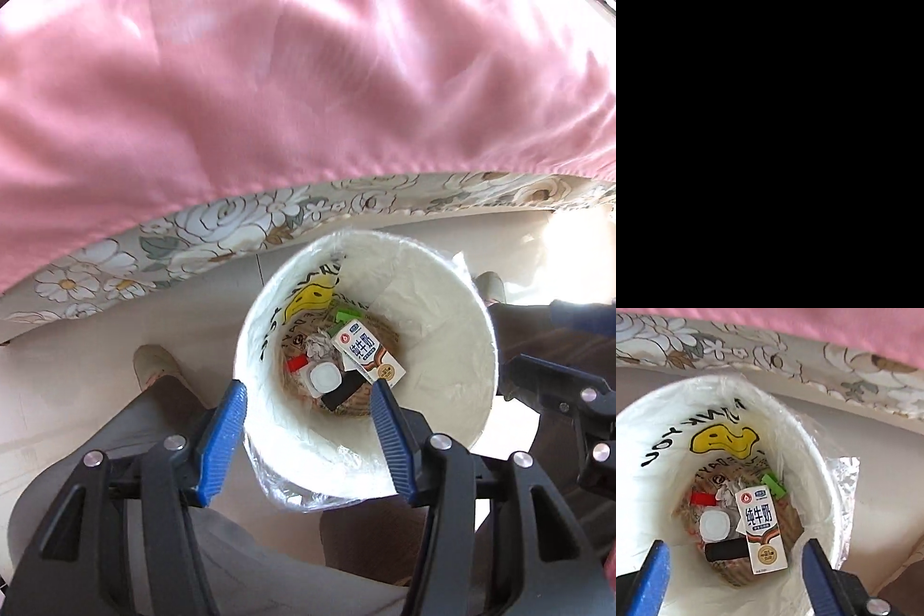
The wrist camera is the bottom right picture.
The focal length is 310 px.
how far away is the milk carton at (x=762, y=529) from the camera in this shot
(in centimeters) Roughly 43.6cm.
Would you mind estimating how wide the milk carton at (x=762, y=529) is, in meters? Around 0.050m across.
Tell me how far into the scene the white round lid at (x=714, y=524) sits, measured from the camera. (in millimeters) Estimated at 479mm.
